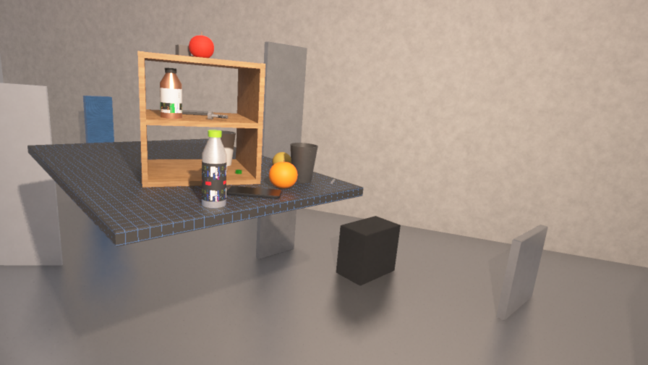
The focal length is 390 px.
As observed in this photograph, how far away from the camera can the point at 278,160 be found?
1299 millimetres

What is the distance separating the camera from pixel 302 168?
1191 mm

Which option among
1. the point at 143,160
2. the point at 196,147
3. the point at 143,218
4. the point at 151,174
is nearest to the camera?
the point at 143,218

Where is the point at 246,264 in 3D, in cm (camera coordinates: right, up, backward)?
(-50.6, -53.4, -254.3)

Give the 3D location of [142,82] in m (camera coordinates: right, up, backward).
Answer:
(-0.450, 0.248, -0.966)

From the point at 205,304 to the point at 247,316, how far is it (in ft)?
0.837

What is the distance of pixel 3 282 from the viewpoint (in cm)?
211.9

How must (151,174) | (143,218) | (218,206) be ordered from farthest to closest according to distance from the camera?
1. (151,174)
2. (218,206)
3. (143,218)

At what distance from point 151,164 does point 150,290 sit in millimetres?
1199

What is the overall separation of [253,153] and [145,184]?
0.307 m

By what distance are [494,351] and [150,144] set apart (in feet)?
6.025

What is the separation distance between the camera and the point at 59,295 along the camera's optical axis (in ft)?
6.677

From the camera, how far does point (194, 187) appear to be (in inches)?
41.79

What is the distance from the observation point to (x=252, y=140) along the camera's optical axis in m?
1.180

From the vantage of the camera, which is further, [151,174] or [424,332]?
[424,332]

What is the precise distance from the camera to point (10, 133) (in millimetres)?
2116

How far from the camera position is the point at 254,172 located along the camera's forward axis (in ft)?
3.801

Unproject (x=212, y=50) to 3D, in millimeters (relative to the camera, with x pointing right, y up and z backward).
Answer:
(-312, 371, -1097)

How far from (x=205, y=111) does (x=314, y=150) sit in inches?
14.70

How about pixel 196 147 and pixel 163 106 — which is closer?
pixel 163 106

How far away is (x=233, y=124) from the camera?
1.083m

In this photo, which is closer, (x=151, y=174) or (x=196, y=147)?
(x=151, y=174)

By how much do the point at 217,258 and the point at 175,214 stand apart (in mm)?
1835
